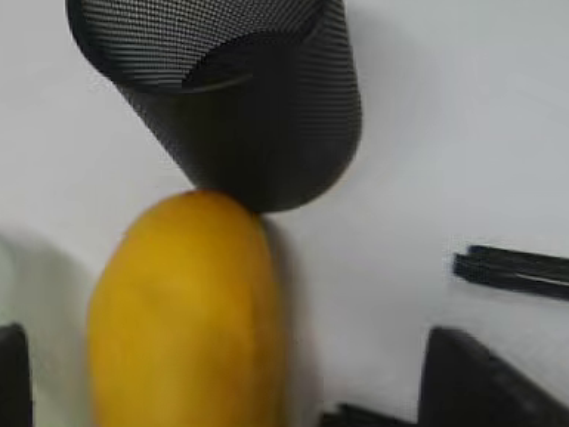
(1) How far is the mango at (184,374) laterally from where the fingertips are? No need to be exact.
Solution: Left: 9 millimeters
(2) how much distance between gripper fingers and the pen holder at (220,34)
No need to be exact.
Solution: 198 millimeters
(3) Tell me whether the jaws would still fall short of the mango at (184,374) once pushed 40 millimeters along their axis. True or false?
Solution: True
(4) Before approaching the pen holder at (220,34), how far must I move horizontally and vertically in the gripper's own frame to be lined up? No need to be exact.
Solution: Right: 2 millimeters, up: 27 millimeters
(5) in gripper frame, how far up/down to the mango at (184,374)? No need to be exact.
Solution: Down: 50 millimeters
